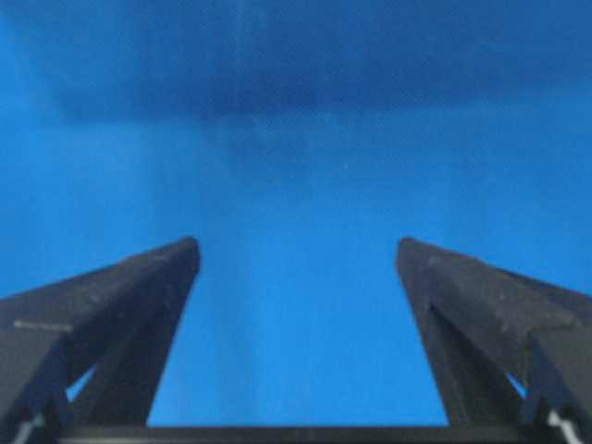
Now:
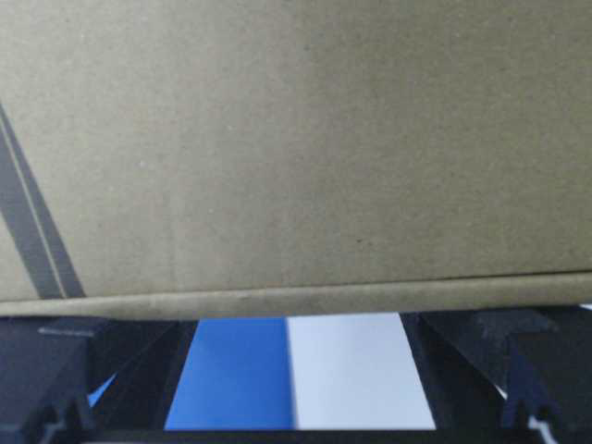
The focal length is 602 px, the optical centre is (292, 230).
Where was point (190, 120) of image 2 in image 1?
out of view
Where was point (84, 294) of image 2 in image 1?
out of view
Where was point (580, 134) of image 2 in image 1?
out of view
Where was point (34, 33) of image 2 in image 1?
out of view
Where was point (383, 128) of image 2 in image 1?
out of view
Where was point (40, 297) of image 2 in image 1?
out of view
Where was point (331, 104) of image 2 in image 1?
out of view
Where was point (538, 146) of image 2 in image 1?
out of view
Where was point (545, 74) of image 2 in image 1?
out of view
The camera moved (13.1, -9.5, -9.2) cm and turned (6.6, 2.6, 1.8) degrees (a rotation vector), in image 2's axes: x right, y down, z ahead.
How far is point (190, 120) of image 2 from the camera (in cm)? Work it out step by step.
Match in image 1: out of view, so can't triangulate
Estimated depth ~ 8.8 cm
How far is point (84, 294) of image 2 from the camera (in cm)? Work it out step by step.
Match in image 1: out of view, so can't triangulate
Estimated depth ~ 10.0 cm
